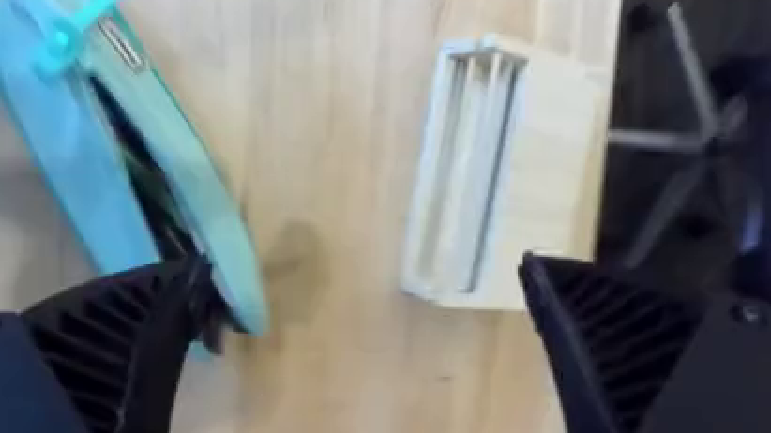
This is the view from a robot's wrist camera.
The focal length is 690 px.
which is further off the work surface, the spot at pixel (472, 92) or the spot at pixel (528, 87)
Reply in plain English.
The spot at pixel (528, 87) is higher.

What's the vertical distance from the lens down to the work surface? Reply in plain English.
The camera is at 44.9 cm.

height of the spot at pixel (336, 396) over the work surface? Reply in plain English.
Its height is 0.0 cm.

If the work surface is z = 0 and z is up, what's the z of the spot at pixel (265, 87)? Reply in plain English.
Its height is 0.0 cm.

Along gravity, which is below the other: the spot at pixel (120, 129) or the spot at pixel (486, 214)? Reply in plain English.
The spot at pixel (486, 214) is lower.

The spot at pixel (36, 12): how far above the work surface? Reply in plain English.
Its height is 7.3 cm.

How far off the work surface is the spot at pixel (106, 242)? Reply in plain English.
It's 5.6 cm up.

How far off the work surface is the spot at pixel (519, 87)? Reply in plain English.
It's 6.1 cm up.

